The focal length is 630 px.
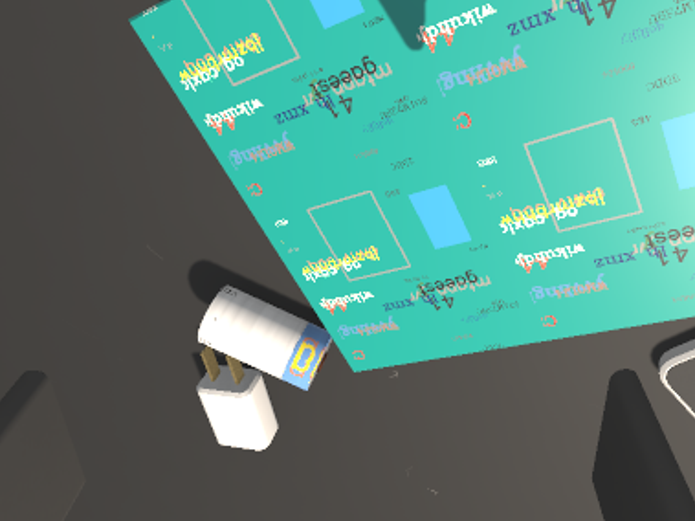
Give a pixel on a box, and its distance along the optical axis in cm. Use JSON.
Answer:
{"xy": [510, 88], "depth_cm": 15.2}

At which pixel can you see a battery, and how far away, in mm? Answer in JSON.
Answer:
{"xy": [264, 336], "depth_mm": 263}

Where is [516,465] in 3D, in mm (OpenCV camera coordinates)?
(80, 96, 293)

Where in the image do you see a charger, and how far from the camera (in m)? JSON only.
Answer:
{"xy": [237, 404], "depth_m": 0.302}

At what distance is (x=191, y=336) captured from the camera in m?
0.313

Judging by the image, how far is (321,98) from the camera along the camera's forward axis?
17.2 cm

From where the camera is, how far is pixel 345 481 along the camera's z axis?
1.133ft

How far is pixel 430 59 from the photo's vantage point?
6.10 inches

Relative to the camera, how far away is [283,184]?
0.635 feet

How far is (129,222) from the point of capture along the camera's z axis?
0.281 meters

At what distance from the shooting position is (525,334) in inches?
7.75

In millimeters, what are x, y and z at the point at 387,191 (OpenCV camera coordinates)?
(12, -20, 182)

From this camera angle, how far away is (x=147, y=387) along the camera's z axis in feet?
1.152
